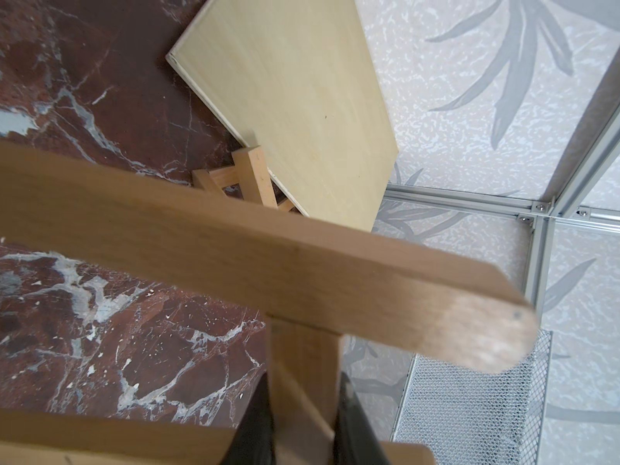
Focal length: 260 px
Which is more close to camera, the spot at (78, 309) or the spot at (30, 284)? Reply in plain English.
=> Closer: the spot at (30, 284)
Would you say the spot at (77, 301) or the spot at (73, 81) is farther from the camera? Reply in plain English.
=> The spot at (77, 301) is the farther one.
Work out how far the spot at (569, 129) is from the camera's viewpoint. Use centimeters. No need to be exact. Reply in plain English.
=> Somewhere near 44 cm.
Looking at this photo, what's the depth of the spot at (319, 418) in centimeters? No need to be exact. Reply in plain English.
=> It's 7 cm away.
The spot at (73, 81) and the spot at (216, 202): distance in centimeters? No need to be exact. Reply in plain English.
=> They're about 20 cm apart.
